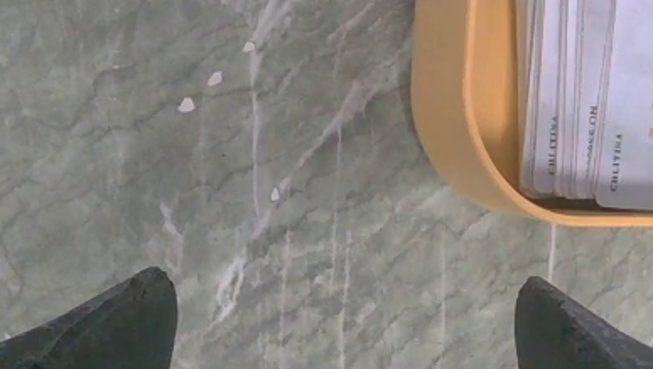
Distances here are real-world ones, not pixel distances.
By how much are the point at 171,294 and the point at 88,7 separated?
0.088 metres

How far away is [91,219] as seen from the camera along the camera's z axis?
0.652 feet

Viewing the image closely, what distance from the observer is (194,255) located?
20.8 cm

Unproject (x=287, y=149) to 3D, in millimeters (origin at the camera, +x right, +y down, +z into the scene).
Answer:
(-11, -10, 214)

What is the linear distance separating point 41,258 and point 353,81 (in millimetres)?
100

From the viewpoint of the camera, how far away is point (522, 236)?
0.792 feet

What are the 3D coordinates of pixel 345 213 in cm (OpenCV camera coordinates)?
(0.6, 0.9, 22.1)

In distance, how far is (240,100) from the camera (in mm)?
209

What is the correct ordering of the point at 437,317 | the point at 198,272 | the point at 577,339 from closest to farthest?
the point at 577,339 < the point at 198,272 < the point at 437,317

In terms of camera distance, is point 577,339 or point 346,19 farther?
point 346,19

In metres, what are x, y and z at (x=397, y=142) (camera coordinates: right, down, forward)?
(0.022, -0.013, 0.225)

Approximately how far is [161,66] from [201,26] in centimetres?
1.6

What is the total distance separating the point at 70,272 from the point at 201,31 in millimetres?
74

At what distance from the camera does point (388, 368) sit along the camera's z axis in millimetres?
229

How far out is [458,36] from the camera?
0.188 metres

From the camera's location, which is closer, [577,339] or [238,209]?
[577,339]

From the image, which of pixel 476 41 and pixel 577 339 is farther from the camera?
pixel 476 41

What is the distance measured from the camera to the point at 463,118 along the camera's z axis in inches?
7.36

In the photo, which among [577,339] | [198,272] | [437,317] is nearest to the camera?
[577,339]

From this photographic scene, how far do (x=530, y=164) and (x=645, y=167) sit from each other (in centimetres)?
3.8

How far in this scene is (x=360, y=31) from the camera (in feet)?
0.720

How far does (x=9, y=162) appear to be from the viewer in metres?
0.191

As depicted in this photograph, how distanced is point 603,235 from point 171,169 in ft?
0.493
